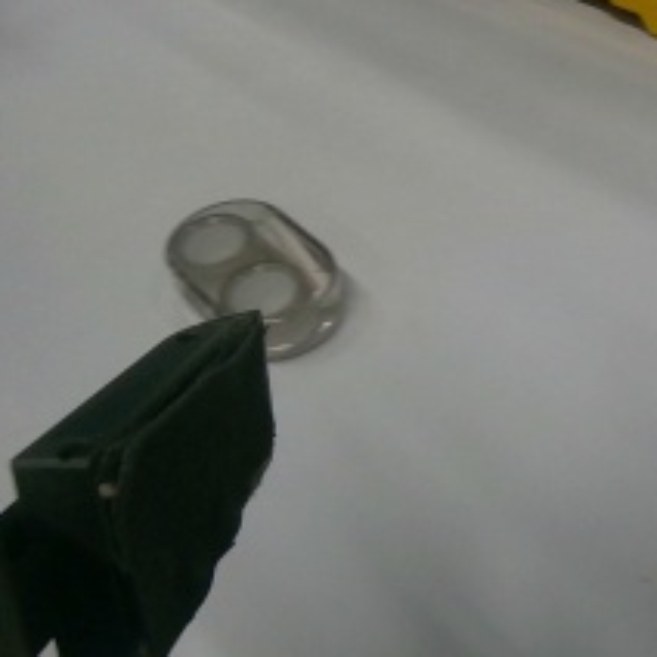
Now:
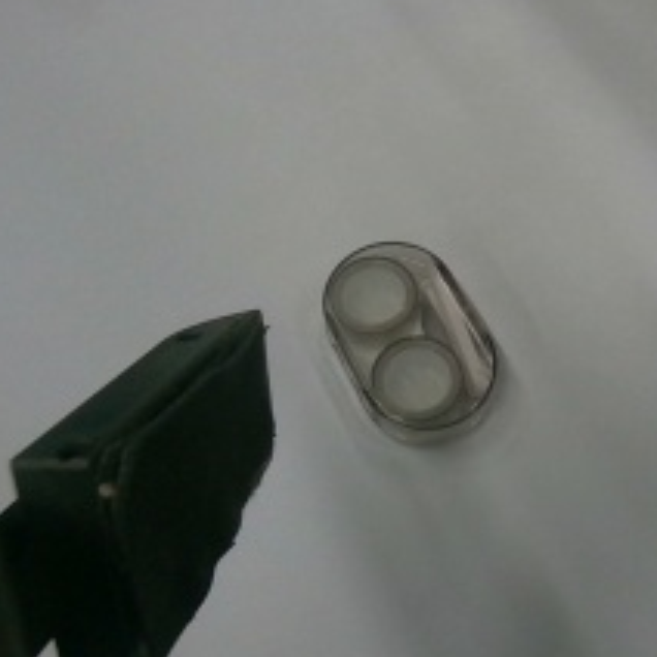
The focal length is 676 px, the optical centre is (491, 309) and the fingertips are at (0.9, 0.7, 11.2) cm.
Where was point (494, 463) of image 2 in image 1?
[355, 367]
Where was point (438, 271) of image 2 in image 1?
[274, 216]
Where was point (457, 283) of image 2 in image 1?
[292, 221]
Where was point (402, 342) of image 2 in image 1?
[245, 269]
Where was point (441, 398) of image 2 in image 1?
[286, 304]
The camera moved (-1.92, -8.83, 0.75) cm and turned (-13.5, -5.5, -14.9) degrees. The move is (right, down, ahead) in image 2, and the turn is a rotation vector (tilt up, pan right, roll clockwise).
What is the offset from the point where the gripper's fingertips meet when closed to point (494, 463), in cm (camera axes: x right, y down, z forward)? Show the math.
Match in image 1: (355, 367)
Lens distortion: small
With the camera's turn undone = (355, 367) rotated by (13.5, 5.5, 14.9) degrees = (430, 180)
Shift in y = 180 - 463 = -283 px
Pixels from centre = 180 - 309 = -129 px
Depth = (focal length × move down - pixels from centre × move ahead) / shift = (676 × (-8.83) - (-129) × 0.75) / (-283) = (-5969.08 - (-96.75)) / (-283) = -5872.33 / (-283) = 20.8 cm
Right of the camera = (x - centre x) × depth / focal length = (494 - 491) × 20.8 / 676 = 0.1 cm
Down from the camera = (y - centre y) × depth / focal length = (463 - 309) × 20.8 / 676 = 4.7 cm
Offset = (right, down, depth) - fingertips = (0.1, 4.7, 20.8) - (0.9, 0.7, 11.2) = (-0.8, 4.0, 9.6) cm
Is that point where the fingertips would close? no
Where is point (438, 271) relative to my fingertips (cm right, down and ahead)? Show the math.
Match in image 1: (274, 216)
Lens distortion: small
With the camera's turn undone = (274, 216) rotated by (13.5, 5.5, 14.9) degrees = (384, 3)
Shift in y = 3 - 271 = -268 px
Pixels from centre = 3 - 309 = -306 px
Depth = (focal length × move down - pixels from centre × move ahead) / shift = (676 × (-8.83) - (-306) × 0.75) / (-268) = (-5969.08 - (-229.5)) / (-268) = -5739.58 / (-268) = 21.4 cm
Right of the camera = (x - centre x) × depth / focal length = (438 - 491) × 21.4 / 676 = -1.7 cm
Down from the camera = (y - centre y) × depth / focal length = (271 - 309) × 21.4 / 676 = -1.2 cm
Offset = (right, down, depth) - fingertips = (-1.7, -1.2, 21.4) - (0.9, 0.7, 11.2) = (-2.6, -1.9, 10.2) cm
Is that point where the fingertips would close? no
